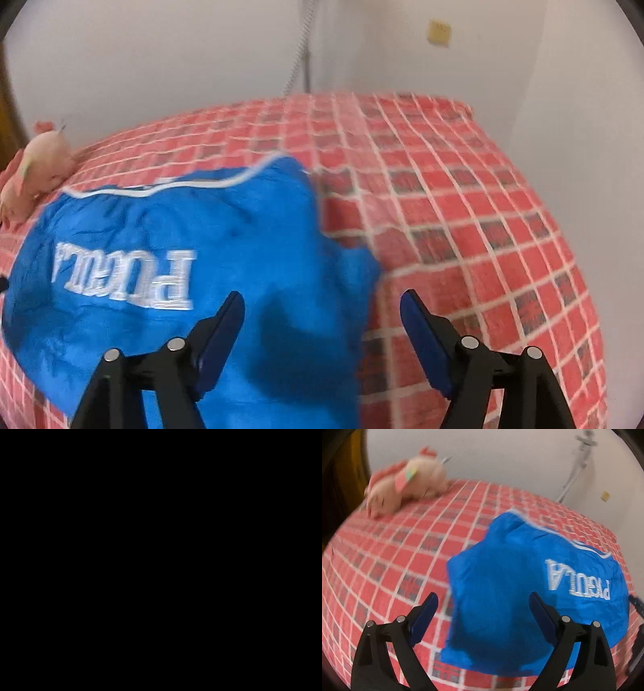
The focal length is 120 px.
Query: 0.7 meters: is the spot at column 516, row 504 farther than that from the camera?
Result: no
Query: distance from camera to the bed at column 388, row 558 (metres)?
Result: The depth is 0.208 meters.
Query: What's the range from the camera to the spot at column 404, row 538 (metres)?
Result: Somewhere near 0.241 meters.
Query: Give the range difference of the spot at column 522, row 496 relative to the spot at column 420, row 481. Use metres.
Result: Something like 0.134 meters.
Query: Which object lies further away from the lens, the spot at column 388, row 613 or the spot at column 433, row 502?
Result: The more distant is the spot at column 433, row 502.
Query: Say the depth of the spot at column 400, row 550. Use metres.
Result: Depth: 0.221 meters.
